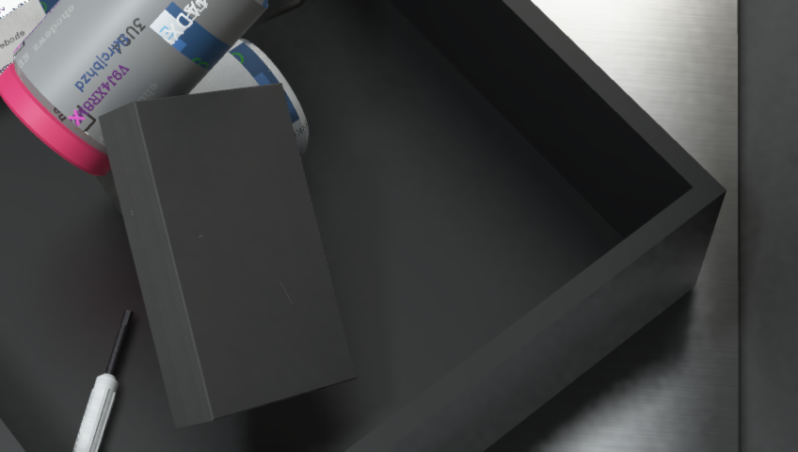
Q: Along the viewing direction, how far away is the jar at pixel [114, 64] in centimetres?
A: The z-distance from the camera to the jar at pixel [114, 64] is 96.6 cm.
Q: Along the viewing direction, how far away is the box at pixel [226, 250] in centimetres?
A: The z-distance from the camera to the box at pixel [226, 250] is 97.1 cm.
Q: Along the viewing direction, how far away is the spot at pixel [72, 238] in centimetres?
A: The z-distance from the camera to the spot at pixel [72, 238] is 111.1 cm.
Q: Along the viewing direction, how far away is the spot at pixel [225, 386] in centimetres?
A: The z-distance from the camera to the spot at pixel [225, 386] is 95.2 cm.
